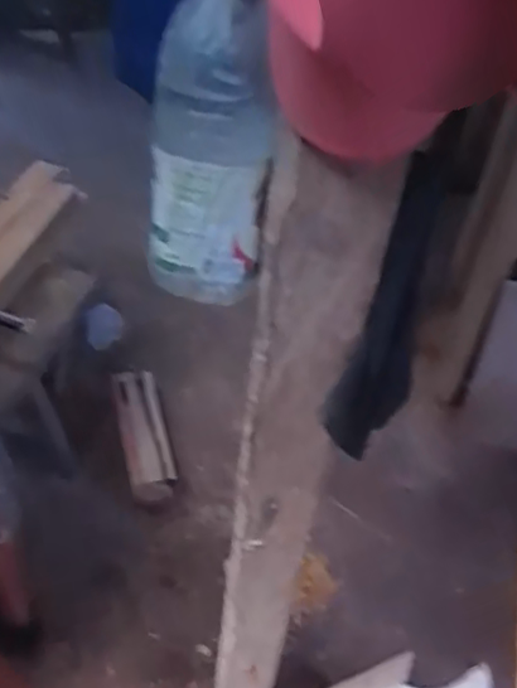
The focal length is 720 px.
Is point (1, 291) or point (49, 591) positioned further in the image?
point (1, 291)

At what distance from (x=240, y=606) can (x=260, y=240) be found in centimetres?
57.1

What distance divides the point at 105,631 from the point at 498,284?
124.3 cm

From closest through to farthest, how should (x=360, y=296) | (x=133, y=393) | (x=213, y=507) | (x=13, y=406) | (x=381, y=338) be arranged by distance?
(x=360, y=296)
(x=381, y=338)
(x=13, y=406)
(x=213, y=507)
(x=133, y=393)

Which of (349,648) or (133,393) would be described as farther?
(133,393)

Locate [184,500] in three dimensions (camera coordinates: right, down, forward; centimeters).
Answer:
(-18.7, 39.8, 182.4)

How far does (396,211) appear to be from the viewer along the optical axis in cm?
51.9

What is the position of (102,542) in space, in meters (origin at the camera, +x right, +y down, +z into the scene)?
(-0.393, 0.501, 1.813)

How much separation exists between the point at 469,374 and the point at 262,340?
1.532 m

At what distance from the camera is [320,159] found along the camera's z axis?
492 mm

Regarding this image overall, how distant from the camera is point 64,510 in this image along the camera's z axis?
1798 millimetres

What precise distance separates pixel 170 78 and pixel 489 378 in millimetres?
1686

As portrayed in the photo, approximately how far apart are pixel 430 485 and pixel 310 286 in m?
1.434

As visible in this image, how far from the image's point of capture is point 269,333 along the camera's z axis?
620 mm

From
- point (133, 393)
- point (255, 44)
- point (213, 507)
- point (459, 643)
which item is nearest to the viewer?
point (255, 44)

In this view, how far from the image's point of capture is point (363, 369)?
2.055 ft

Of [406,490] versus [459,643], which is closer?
[459,643]

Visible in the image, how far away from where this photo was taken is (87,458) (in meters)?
1.851

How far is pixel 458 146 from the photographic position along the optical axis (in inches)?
19.94

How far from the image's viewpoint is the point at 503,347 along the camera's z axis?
1942 millimetres

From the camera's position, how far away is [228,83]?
0.492 m

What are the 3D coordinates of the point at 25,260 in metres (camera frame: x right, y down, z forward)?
(-0.564, -0.203, 1.759)

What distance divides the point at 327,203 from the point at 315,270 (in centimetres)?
5.7
